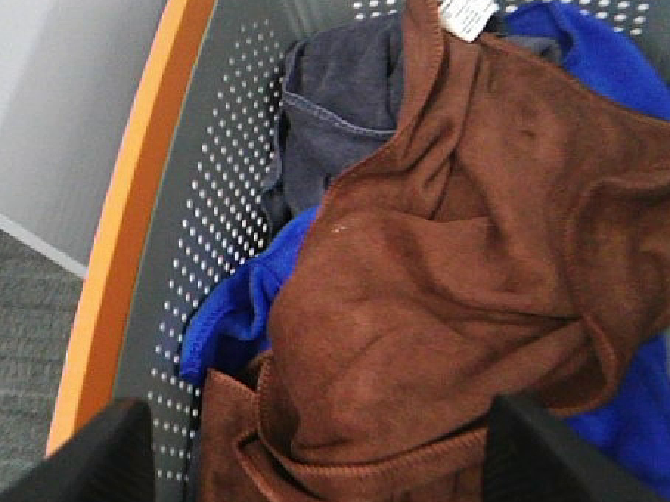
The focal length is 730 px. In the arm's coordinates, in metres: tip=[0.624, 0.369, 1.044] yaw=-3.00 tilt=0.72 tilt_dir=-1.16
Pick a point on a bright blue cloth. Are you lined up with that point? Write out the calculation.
Bright blue cloth: at (593, 56)
Spot straight below the gripper: (406, 480)
Error right in the image ≈ 0.104 m
Error up in the image ≈ 0.232 m
Image right, in the arm's axes = (cos(yaw), sin(yaw)) = (cos(-3.00), sin(-3.00)) = (-0.990, -0.141)
Image up, in the arm's axes = (-sin(yaw), cos(yaw)) = (0.141, -0.990)
Move = error right × image right + error up × image up = 0.104 × (-0.990, -0.141) + 0.232 × (0.141, -0.990) = (-0.070, -0.244) m
Goal = tip + move = (0.624, 0.369) + (-0.070, -0.244) = (0.554, 0.125) m
Distance to move = √((-0.070)² + (-0.244)²) = 0.254 m
Lined up (within 0.02 m)? 0.254 ≥ 0.02, so no
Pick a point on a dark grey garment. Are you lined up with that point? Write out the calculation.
Dark grey garment: at (341, 99)
Spot straight below the gripper: (406, 480)
Error right in the image ≈ -0.036 m
Error up in the image ≈ 0.204 m
Image right, in the arm's axes = (cos(yaw), sin(yaw)) = (cos(-3.00), sin(-3.00)) = (-0.990, -0.141)
Image up, in the arm's axes = (-sin(yaw), cos(yaw)) = (0.141, -0.990)
Move = error right × image right + error up × image up = -0.036 × (-0.990, -0.141) + 0.204 × (0.141, -0.990) = (0.064, -0.197) m
Goal = tip + move = (0.624, 0.369) + (0.064, -0.197) = (0.688, 0.172) m
Distance to move = √(0.064² + (-0.197)²) = 0.207 m
Lined up (within 0.02 m)? 0.207 ≥ 0.02, so no
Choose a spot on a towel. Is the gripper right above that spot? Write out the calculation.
Towel: at (467, 304)
Spot straight below the gripper: (406, 480)
Error right in the image ≈ 0.027 m
Error up in the image ≈ 0.080 m
Image right, in the arm's axes = (cos(yaw), sin(yaw)) = (cos(-3.00), sin(-3.00)) = (-0.990, -0.141)
Image up, in the arm's axes = (-sin(yaw), cos(yaw)) = (0.141, -0.990)
Move = error right × image right + error up × image up = 0.027 × (-0.990, -0.141) + 0.080 × (0.141, -0.990) = (-0.015, -0.083) m
Goal = tip + move = (0.624, 0.369) + (-0.015, -0.083) = (0.609, 0.286) m
Distance to move = √((-0.015)² + (-0.083)²) = 0.084 m
Lined up (within 0.02 m)? 0.084 ≥ 0.02, so no
